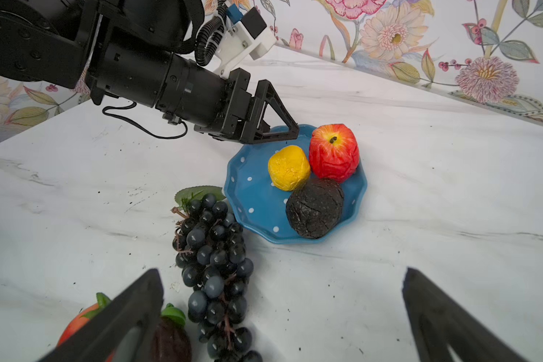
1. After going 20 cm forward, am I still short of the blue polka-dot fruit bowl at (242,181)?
Yes.
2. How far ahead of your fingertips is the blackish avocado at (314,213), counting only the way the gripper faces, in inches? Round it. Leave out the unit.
6
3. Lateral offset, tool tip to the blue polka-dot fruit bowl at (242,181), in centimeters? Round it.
left by 6
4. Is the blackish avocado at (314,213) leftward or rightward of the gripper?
right
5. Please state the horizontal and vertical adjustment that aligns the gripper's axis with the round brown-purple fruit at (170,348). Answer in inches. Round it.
left by 4 and down by 6
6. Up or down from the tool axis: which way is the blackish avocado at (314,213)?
down
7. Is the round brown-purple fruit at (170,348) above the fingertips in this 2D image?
No.
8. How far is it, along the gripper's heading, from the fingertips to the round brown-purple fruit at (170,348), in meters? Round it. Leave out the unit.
0.05
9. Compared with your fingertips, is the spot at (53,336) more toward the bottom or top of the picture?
Bottom.
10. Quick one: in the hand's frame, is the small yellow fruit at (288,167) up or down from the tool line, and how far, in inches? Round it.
down by 3
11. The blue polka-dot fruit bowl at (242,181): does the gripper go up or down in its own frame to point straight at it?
down
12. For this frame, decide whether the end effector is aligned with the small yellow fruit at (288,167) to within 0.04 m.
No.
